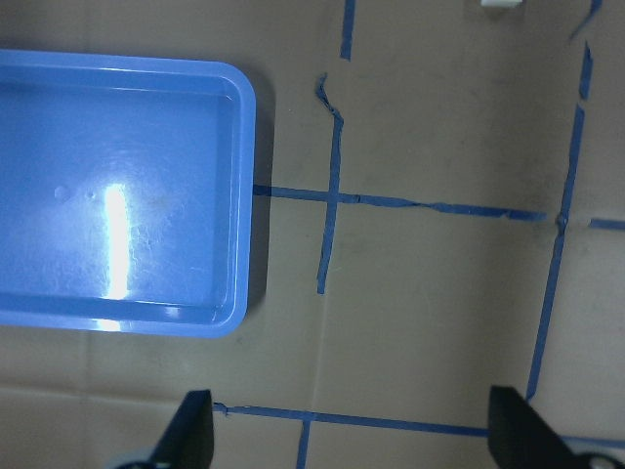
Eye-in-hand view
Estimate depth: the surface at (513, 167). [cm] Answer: 46.0 cm
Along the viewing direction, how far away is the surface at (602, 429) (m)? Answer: 0.502 m
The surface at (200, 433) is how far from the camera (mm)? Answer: 131 mm
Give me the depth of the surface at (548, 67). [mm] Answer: 446 mm
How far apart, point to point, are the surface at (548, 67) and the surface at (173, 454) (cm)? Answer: 47.9 cm
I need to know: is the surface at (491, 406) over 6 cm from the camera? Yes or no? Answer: Yes
